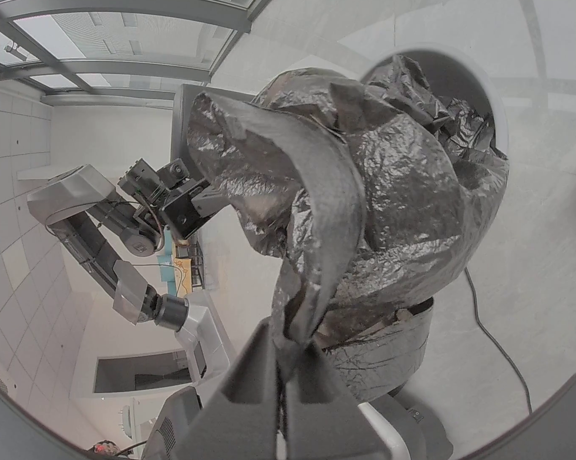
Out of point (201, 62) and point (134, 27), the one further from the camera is point (201, 62).
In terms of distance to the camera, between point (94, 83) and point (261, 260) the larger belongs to point (94, 83).
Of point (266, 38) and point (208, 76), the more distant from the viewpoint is point (208, 76).
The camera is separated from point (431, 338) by forty-one centimetres.
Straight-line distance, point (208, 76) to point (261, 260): two hundred thirty-nine centimetres.
